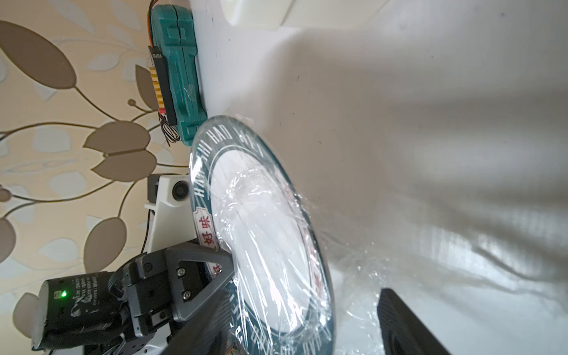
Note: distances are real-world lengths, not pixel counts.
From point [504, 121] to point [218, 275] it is 9 inches.
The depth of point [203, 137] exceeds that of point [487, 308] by 3 inches.
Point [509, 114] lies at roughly 3 inches from the camera.
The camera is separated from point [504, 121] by 3 inches.
